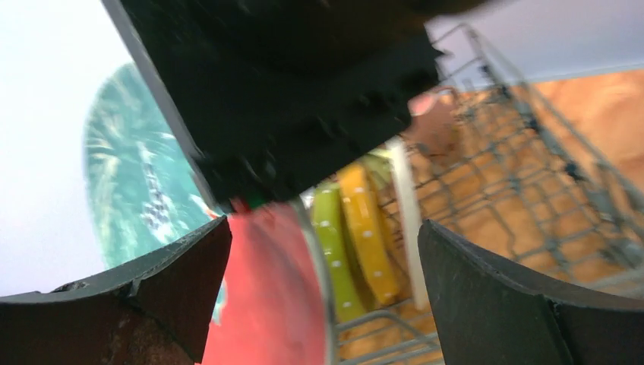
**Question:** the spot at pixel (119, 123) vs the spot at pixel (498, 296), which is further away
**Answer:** the spot at pixel (119, 123)

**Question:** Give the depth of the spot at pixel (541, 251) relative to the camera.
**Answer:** approx. 389 mm

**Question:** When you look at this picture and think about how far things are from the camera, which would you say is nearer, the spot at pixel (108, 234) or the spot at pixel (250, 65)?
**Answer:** the spot at pixel (250, 65)

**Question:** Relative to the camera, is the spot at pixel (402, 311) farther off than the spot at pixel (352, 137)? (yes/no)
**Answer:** yes

